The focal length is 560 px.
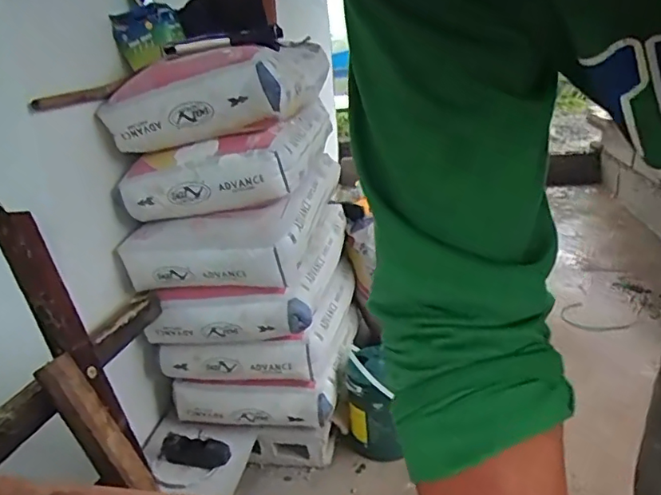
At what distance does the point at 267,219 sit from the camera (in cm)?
108.1

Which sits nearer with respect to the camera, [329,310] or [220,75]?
[220,75]

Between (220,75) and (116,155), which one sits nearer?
(220,75)

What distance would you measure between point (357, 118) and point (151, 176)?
0.877 m

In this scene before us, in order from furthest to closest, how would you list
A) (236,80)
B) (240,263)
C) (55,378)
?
(240,263)
(236,80)
(55,378)

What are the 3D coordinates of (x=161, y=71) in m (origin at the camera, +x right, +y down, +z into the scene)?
(-0.308, -0.321, 1.022)

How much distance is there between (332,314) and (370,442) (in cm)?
31.9

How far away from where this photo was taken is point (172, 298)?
115.6 cm

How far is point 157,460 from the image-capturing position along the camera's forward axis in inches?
48.60

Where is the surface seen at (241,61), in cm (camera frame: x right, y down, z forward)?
(-15.5, -32.3, 97.5)

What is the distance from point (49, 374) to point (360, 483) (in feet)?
2.514

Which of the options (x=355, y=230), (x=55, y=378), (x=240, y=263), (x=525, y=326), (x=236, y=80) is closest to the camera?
(x=525, y=326)

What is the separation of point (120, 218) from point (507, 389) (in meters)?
1.046

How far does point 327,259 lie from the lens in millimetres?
1371

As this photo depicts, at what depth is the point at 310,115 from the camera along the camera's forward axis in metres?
1.335

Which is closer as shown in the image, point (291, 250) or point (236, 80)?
point (236, 80)

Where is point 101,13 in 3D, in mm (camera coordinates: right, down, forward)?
(-418, -427, 1025)

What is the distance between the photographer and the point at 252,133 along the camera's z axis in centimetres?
108.0

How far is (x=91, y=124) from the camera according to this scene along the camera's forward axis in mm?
1019

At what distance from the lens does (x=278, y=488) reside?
129.5 cm

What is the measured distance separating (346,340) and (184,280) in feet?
1.830

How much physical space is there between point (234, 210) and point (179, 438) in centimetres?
53.4

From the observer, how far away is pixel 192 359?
1.259 meters
